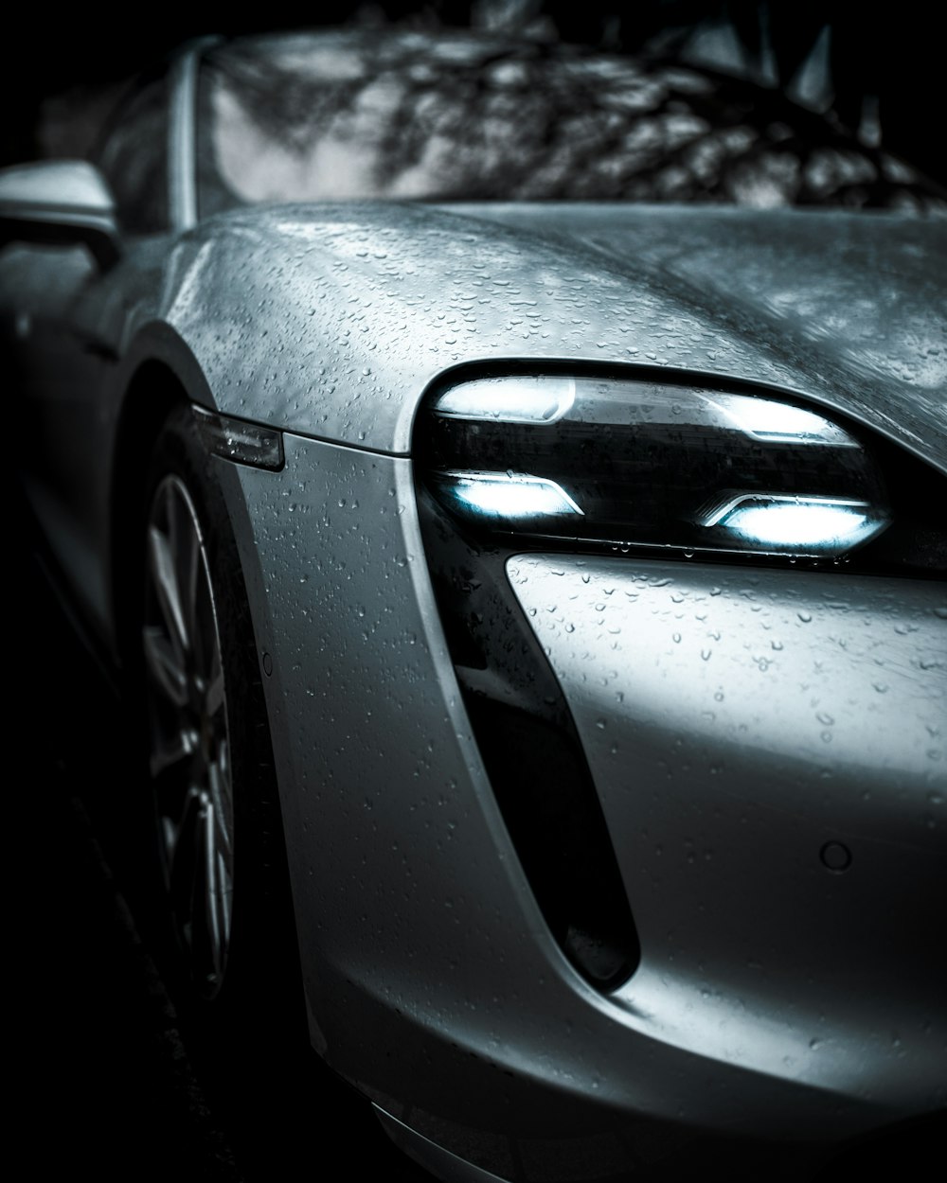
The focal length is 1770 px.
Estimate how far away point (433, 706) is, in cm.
136.4
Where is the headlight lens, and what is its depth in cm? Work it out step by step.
Position in the image: (650, 467)
Edges: (419, 435), (884, 492)
Size in the image = √((884 − 419)² + (492 − 435)²) = 468 px
True size ≈ 37.3 cm
Distance = focal length × true size / size in the image = 1770 × 37.3 / 468 = 141.1 cm
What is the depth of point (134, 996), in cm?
184.9
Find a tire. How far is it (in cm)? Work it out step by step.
Position in the image: (209, 770)
Edges: (171, 411), (242, 1073)
Size in the image = √((242 − 171)² + (1073 − 411)²) = 666 px
True size ≈ 65.5 cm
Distance = focal length × true size / size in the image = 1770 × 65.5 / 666 = 174.1 cm
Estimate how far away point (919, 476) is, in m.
1.391
